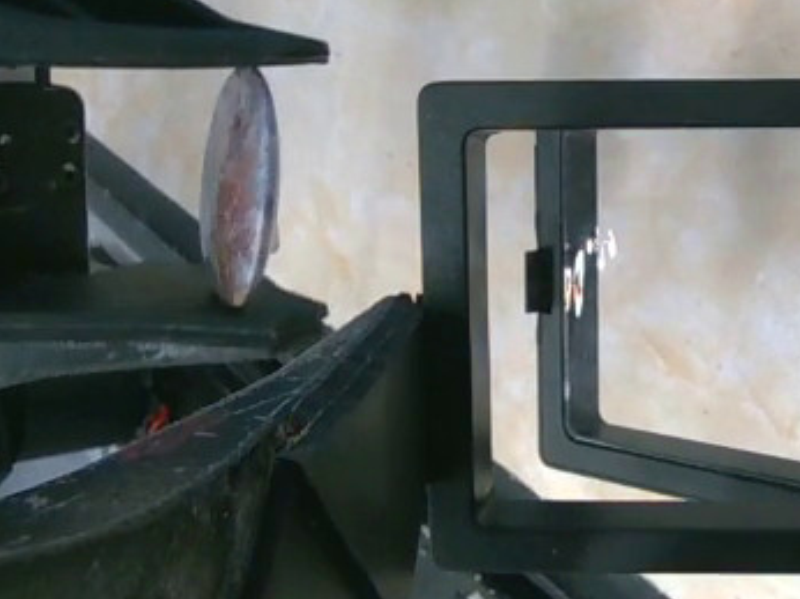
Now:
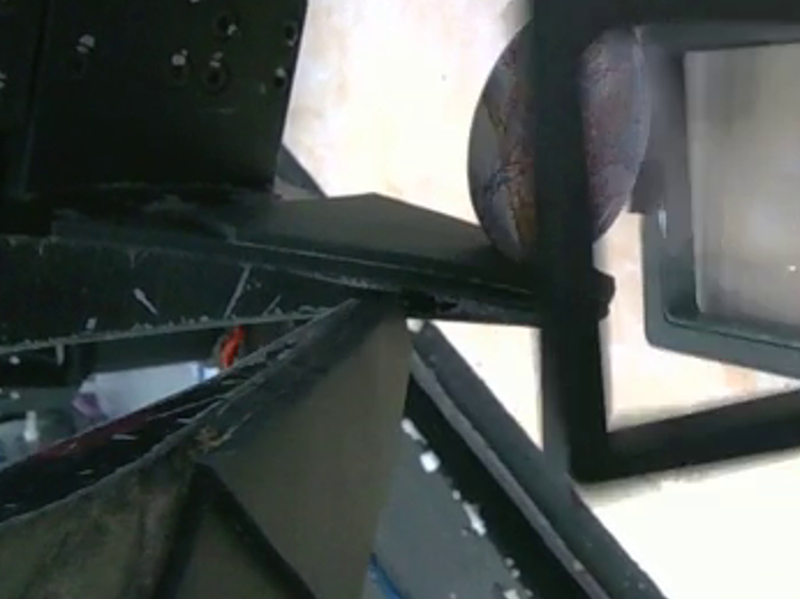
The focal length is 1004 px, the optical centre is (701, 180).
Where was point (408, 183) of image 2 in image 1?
[351, 249]
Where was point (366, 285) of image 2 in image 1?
moved
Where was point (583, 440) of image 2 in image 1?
moved
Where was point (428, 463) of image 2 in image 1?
hidden
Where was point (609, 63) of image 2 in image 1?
moved
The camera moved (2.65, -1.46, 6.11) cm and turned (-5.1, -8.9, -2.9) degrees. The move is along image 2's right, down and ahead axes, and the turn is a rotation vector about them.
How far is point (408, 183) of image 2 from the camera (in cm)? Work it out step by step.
Same point in image 1: (351, 249)
Lens distortion: small
Corrected for the turn = (351, 249) rotated by (5.1, 8.9, 2.9) degrees = (518, 145)
Parallax in x = 518 - 408 = 110 px
Pixels from centre = 518 - 701 = -183 px
Depth = (focal length · move right - pixels from centre · move ahead) / parallax = (1004 · 2.65 - (-183) · 6.11) / 110 = (2660.6 - (-1118.13)) / 110 = 3778.73 / 110 = 34.4 cm
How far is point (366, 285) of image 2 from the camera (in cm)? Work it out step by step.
Same point in image 1: it moved, so can't triangulate
Depth by eye ≈ 14.8 cm
